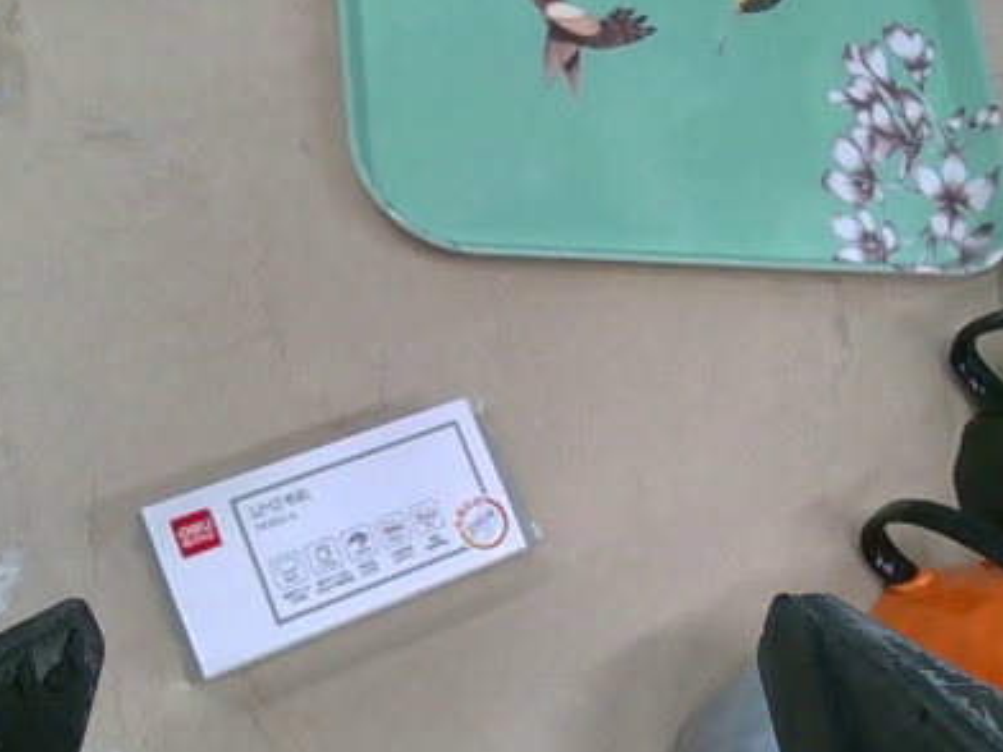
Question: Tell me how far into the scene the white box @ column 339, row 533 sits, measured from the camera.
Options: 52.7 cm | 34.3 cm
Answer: 34.3 cm

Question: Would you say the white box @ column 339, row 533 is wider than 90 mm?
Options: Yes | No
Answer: No

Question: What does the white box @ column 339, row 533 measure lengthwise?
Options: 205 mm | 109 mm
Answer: 109 mm

